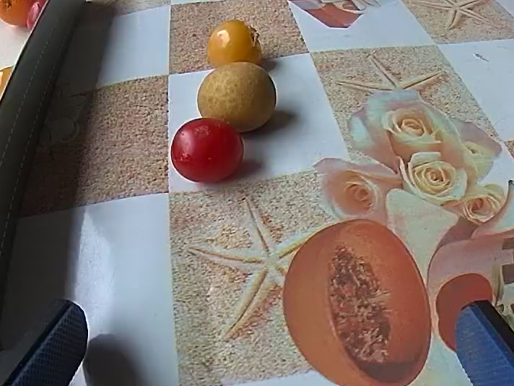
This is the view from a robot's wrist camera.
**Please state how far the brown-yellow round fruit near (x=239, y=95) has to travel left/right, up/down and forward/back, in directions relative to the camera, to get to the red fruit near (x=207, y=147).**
left 0.009m; down 0.018m; back 0.012m

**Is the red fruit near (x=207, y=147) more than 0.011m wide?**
yes

